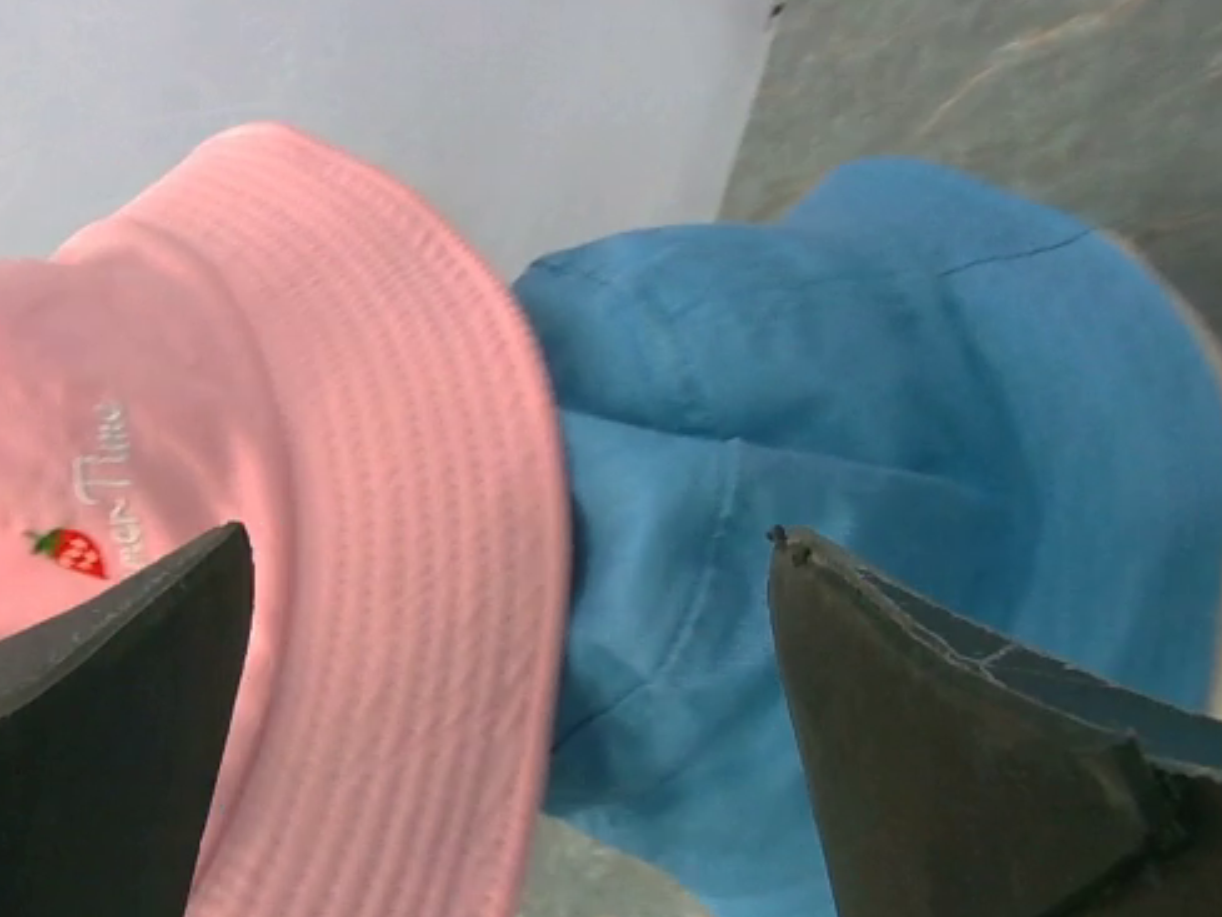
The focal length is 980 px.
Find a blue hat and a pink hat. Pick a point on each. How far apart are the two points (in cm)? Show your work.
Blue hat: pixel (928, 371), depth ≈ 22.5 cm
Pink hat: pixel (273, 346), depth ≈ 22.6 cm
Difference across the image ≈ 15.1 cm
Depth difference = 22.6 - 22.5 = 0.1 cm
Straight-line distance = sqrt(difference across the image^2 + depth difference^2) = sqrt(15.1^2 + 0.1^2) = 15.1 cm
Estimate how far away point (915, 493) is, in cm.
20.6
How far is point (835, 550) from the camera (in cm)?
13.4
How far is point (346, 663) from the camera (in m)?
0.20
